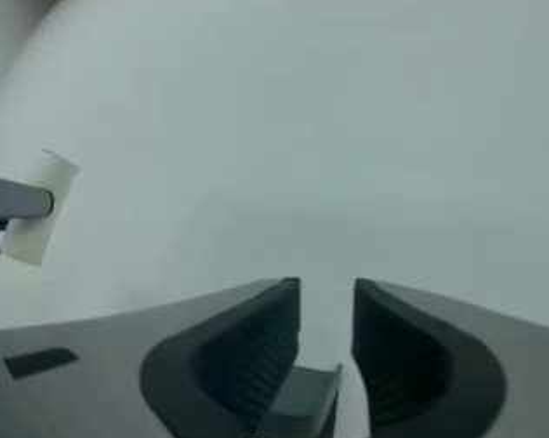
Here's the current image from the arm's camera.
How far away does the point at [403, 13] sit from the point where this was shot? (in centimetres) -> 23.5
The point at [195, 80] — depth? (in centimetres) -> 35.4
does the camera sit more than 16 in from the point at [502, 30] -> no
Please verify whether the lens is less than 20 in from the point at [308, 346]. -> yes
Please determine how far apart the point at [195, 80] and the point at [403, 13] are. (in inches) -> 12.3
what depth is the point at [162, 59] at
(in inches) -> 16.2
